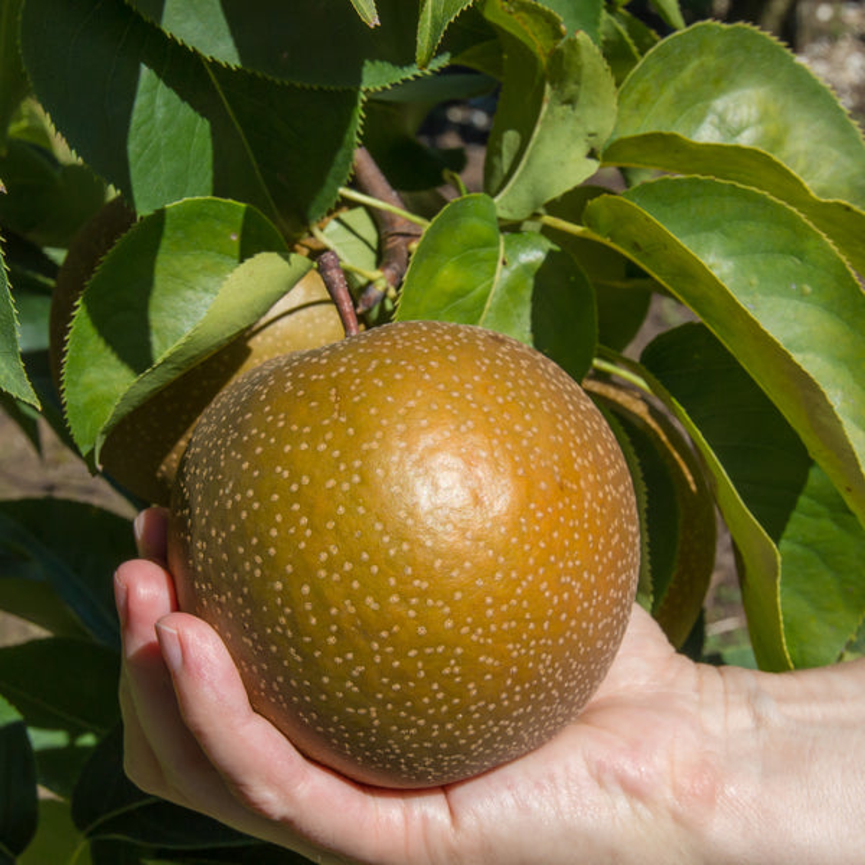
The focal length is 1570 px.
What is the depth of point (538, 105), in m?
0.386
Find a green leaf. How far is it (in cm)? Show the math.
Position in the image: (743, 539)
Edge pixels: (636, 364), (792, 663)
Apparent size = √((792 − 636)² + (663 − 364)²) = 337 px
Physical size ≈ 8.0 cm
Distance = focal length × physical size / apparent size = 1570 × 8.0 / 337 = 37.3 cm
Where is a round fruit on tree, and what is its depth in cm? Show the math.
Position in the image: (411, 547)
Edge pixels: (212, 404), (597, 685)
Apparent size = √((597 − 212)² + (685 − 404)²) = 477 px
Physical size ≈ 10.0 cm
Distance = focal length × physical size / apparent size = 1570 × 10.0 / 477 = 32.9 cm
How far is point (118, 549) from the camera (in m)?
0.509
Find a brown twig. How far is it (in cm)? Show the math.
Position in the image: (385, 227)
Edge pixels: (365, 147), (392, 287)
Apparent size = √((392 − 365)² + (287 − 147)²) = 143 px
Physical size ≈ 3.6 cm
Distance = focal length × physical size / apparent size = 1570 × 3.6 / 143 = 39.5 cm
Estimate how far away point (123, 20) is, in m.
0.357
